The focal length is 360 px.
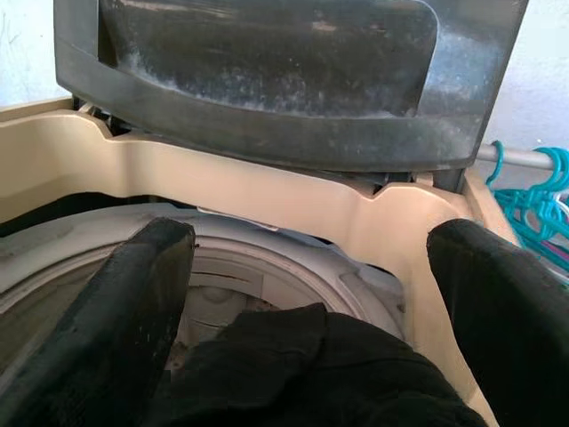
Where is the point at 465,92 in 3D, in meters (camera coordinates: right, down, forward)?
(0.139, -0.090, 0.278)

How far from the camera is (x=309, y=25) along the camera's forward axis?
0.301 meters

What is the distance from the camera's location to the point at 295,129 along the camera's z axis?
1.076ft

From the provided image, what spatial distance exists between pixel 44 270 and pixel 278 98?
0.290m

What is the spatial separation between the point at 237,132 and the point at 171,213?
6.04 inches

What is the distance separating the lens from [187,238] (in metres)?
0.091

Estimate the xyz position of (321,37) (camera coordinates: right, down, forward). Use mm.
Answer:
(30, -143, 301)

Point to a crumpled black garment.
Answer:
[301, 374]

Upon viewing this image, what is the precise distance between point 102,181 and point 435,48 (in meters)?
0.360

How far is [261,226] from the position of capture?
1.345 feet

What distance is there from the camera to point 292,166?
340mm

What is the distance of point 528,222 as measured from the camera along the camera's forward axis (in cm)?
38.2

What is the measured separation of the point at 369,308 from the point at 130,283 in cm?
34.4

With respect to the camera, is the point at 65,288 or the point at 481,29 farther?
the point at 65,288

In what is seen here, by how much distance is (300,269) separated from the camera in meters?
0.420

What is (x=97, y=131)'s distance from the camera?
1.259ft

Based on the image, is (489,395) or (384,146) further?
(384,146)

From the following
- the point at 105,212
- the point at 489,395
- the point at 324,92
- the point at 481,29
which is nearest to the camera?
the point at 489,395
